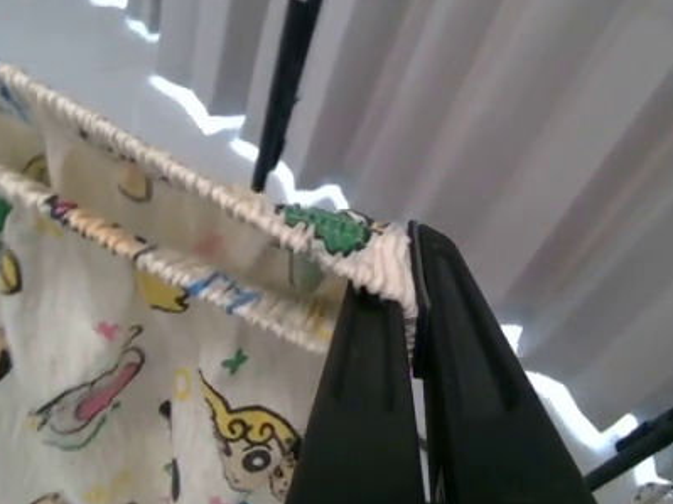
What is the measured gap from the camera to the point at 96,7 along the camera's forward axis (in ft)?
6.050

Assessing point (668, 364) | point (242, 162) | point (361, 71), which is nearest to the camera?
point (668, 364)

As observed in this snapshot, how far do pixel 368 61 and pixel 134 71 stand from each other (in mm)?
812

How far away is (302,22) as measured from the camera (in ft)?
2.429

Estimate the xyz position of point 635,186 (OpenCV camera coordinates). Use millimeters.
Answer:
(584, -129, 1036)

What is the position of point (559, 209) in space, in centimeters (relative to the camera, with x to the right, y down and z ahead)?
(47.0, -8.9, 112.9)

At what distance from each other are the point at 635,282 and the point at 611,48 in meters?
0.464

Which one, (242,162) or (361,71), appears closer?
(361,71)

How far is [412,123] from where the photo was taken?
1.277m

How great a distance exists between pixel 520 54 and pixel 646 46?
22.7cm

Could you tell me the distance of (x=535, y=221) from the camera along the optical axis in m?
1.177

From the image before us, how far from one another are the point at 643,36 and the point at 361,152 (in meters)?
0.697

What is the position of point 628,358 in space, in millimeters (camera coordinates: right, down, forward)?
(640, 233, 1162)

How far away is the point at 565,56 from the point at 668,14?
0.593 ft

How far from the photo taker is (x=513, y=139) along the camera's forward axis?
1.142 metres

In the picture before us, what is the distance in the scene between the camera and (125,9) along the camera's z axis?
6.130 feet

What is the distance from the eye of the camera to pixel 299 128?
146.5 centimetres

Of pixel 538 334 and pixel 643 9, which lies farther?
pixel 538 334

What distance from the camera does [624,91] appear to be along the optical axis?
3.163ft

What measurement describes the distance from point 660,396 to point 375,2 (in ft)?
3.493

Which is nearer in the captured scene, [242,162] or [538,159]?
[538,159]

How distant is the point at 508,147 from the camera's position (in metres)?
1.158

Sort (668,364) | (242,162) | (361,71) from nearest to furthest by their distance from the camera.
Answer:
1. (668,364)
2. (361,71)
3. (242,162)
